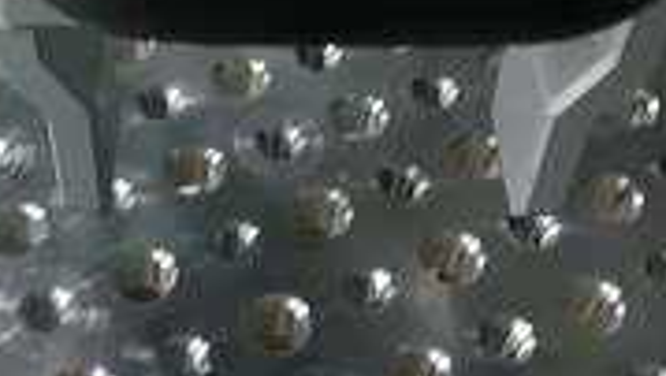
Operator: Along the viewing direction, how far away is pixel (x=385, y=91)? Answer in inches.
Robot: 7.3 inches
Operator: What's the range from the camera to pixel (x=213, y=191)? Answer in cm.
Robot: 16.8 centimetres
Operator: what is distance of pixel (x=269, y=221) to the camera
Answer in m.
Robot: 0.167 metres
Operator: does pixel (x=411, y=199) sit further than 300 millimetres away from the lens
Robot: nope
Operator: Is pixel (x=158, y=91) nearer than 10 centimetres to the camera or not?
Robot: nope
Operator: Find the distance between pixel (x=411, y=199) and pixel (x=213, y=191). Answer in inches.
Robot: 1.2 inches
